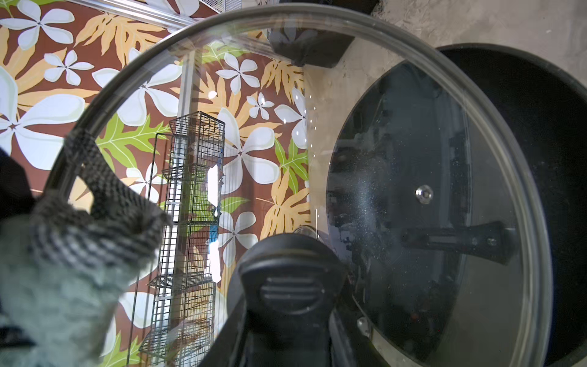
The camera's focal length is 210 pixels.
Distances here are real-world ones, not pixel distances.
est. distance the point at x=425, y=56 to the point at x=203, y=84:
68 centimetres
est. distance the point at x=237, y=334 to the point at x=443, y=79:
17 centimetres
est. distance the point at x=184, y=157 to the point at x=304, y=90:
45 centimetres
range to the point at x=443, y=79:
13 centimetres
